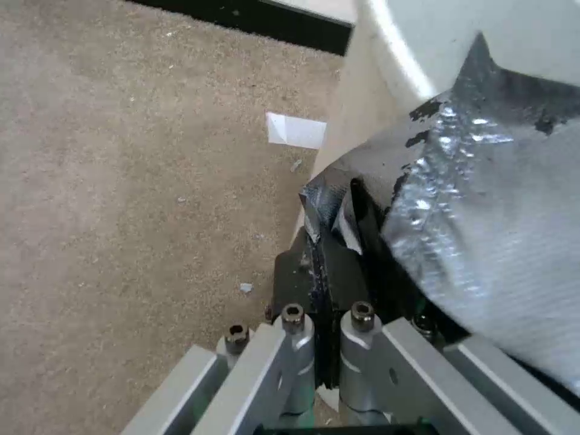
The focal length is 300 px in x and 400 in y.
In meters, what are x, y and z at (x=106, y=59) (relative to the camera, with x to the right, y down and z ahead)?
(-0.282, -0.187, 0.445)

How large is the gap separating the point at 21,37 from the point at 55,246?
0.276 m

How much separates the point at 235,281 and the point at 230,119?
20.4 centimetres

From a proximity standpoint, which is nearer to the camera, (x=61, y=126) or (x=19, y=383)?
(x=19, y=383)

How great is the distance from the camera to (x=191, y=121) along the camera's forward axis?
1.440 ft

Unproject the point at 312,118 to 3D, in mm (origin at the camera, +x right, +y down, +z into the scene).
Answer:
(39, -136, 514)

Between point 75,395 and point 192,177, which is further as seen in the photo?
point 192,177

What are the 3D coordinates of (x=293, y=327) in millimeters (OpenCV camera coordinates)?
(1, 26, 99)

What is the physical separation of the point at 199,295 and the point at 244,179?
14.3cm

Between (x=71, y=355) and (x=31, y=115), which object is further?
(x=31, y=115)

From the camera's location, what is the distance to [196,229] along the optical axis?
371 millimetres

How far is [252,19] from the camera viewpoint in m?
0.545

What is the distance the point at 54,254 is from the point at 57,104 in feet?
0.570

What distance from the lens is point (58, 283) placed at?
306mm

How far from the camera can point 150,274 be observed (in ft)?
1.098

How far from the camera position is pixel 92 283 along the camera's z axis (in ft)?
1.034

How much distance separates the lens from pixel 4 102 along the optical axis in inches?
14.65

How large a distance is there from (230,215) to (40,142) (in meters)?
0.244

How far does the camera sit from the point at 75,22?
45.8cm

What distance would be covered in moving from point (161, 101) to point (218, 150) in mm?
106

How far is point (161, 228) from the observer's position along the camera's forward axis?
1.179 ft
